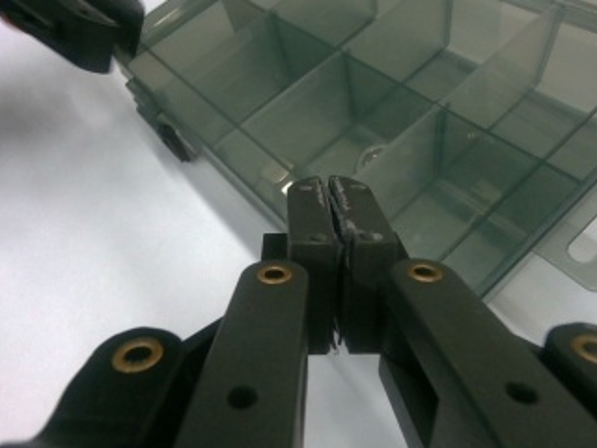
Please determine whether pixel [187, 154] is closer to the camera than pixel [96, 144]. yes
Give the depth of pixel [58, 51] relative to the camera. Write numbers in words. seven inches
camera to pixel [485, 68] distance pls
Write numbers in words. five inches
